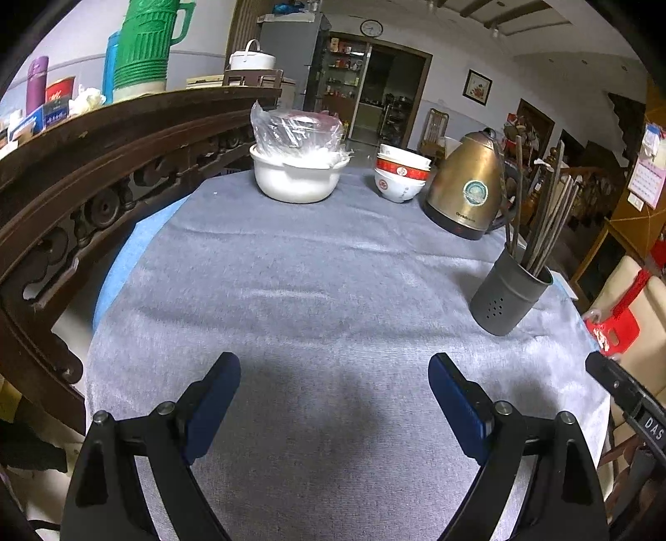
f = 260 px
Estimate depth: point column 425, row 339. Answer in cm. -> 26.0
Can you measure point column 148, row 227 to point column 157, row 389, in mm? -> 256
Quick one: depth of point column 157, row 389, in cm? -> 16.4
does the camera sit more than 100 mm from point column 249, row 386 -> Yep.
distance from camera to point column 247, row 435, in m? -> 0.160
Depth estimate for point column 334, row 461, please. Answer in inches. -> 6.2
